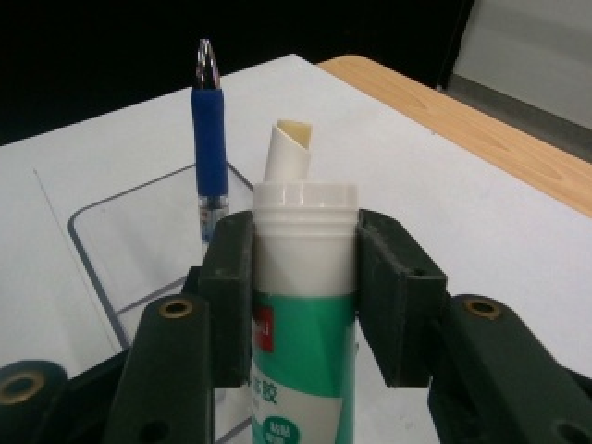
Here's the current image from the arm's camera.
**Question:** Work out whether the blue pen @ (208, 154) or the glue stick @ (302, 313) is the more distant one. Format: JSON
**Answer:** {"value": "blue pen"}

**Question:** Checking: how far is the glue stick @ (302, 313) from the blue pen @ (208, 154), in centimeters? Format: JSON
**Answer:** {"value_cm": 7.8}

**Question:** Estimate depth: the spot at (117, 50). In centimeters, please. Format: JSON
**Answer:** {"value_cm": 71.5}

**Question:** The spot at (137, 113) or the spot at (507, 49), which one's closer? Format: JSON
**Answer:** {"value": "spot at (137, 113)"}

**Question:** How far does the spot at (150, 128) lie from the point of view of this shot, in centimeters? Format: JSON
**Answer:** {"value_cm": 34.9}

**Question:** Quick one: depth of the spot at (400, 426), in centimeters? Format: JSON
**Answer:** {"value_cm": 18.5}

**Question:** In this image, which is closer: the spot at (65, 272) or the spot at (86, 82)? Format: JSON
**Answer:** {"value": "spot at (65, 272)"}

**Question:** Please compute the straight-line distance between the spot at (507, 49) and the spot at (86, 82). In centimeters, please. Format: JSON
**Answer:** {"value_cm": 145.6}

